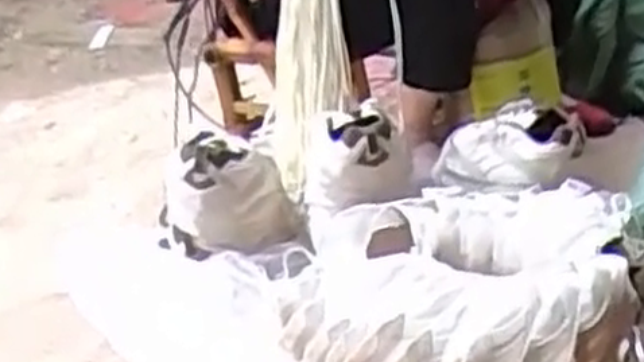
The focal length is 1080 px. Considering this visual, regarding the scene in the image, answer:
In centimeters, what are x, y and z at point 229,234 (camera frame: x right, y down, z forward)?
(-13.2, 7.9, 161.7)

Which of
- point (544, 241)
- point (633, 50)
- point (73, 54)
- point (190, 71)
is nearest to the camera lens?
point (544, 241)

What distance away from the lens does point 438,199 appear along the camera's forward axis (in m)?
1.386

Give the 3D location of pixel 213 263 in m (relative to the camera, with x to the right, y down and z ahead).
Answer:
(-0.157, 0.122, 1.637)

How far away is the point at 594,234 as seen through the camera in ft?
4.240

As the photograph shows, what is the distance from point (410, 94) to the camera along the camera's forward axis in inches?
65.65

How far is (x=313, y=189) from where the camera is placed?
5.041 feet

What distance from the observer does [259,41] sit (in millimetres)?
1861

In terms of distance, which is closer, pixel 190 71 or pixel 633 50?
pixel 633 50

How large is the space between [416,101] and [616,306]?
0.638 metres

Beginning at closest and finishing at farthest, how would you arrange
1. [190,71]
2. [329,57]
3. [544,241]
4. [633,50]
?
[544,241] → [329,57] → [633,50] → [190,71]

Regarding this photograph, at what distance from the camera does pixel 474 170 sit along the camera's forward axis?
1.539 meters

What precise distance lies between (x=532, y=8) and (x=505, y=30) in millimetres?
55

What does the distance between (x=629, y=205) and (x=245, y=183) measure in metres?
0.539

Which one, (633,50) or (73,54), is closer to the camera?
(633,50)

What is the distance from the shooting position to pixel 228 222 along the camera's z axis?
1596 millimetres

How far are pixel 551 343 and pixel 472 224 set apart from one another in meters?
0.270

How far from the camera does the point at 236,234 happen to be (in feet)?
5.292

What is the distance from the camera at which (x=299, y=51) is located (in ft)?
5.425

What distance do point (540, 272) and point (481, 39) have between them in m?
0.477

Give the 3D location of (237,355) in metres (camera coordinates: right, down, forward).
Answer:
(-0.123, 0.260, 1.636)

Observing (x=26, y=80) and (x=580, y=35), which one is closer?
(x=580, y=35)

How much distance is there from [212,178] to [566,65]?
64.2cm
